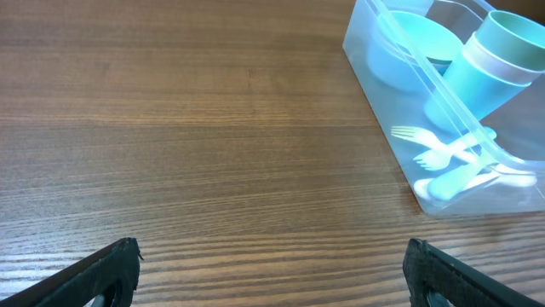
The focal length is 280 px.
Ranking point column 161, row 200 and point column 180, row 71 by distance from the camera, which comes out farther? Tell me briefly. Looks like point column 180, row 71.
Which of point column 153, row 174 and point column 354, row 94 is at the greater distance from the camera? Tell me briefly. point column 354, row 94
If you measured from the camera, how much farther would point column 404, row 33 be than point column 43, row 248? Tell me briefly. My estimate is 8.4 centimetres.
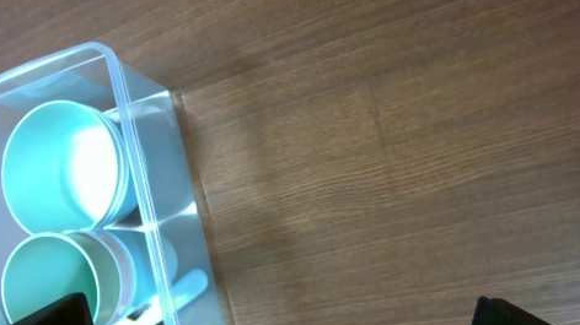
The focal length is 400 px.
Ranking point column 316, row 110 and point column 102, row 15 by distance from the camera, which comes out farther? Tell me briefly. Looks like point column 102, row 15.
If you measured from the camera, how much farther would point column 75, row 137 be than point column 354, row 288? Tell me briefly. My estimate is 5.0 centimetres.
